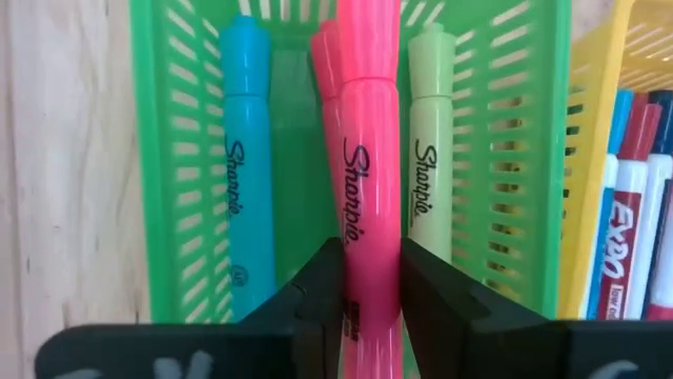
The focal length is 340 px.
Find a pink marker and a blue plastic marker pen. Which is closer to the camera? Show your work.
Pink marker: at (368, 17), depth ≈ 9.0 cm
Blue plastic marker pen: at (244, 38), depth ≈ 11.9 cm
Depths: 9.0 < 11.9
Closer to the camera: pink marker
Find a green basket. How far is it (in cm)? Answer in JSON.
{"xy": [510, 88], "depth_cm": 11.2}
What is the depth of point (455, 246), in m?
0.140
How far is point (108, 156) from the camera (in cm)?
13.2
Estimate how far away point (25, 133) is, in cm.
12.7
